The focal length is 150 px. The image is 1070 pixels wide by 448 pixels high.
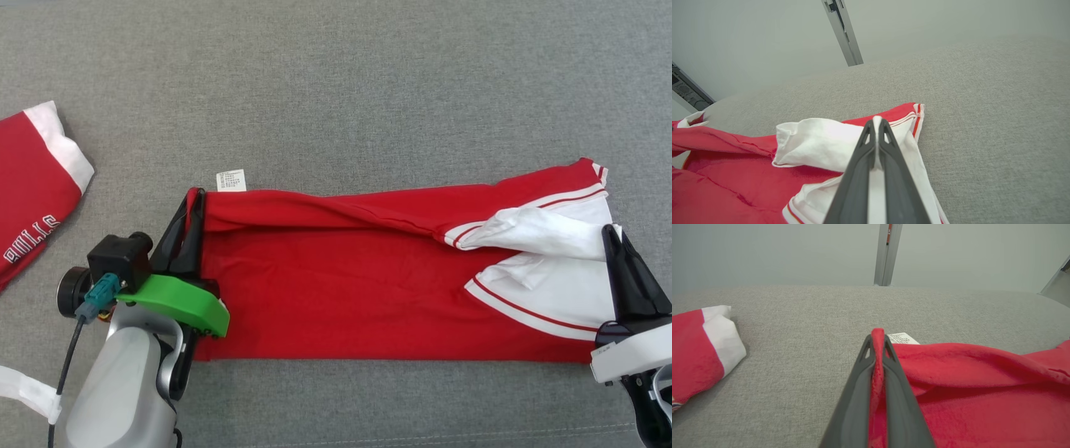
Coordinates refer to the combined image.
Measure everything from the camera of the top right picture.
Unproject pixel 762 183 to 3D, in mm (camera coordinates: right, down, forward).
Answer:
(-131, 87, 184)

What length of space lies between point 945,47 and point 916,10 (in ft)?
0.98

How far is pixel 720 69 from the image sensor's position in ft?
2.60

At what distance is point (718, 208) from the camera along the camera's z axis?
0.17m

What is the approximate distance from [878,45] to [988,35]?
1.375 feet

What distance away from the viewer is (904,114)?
0.586 feet

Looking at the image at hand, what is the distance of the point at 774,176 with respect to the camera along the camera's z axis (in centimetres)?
18.7

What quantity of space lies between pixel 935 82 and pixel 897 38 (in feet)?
1.45

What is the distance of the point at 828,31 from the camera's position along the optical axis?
62.1 cm

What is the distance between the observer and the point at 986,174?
138mm

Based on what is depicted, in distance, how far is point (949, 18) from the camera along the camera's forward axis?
548 millimetres

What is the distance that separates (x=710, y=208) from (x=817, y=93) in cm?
22.9

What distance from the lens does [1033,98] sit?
18.0cm

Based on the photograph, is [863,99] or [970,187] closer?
[970,187]

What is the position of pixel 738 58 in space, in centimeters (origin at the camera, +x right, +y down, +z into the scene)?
(-66.1, -26.3, 74.3)

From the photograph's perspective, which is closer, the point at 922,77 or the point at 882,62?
the point at 922,77

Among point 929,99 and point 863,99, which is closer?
point 929,99

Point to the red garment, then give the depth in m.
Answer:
(727, 174), 0.210 m
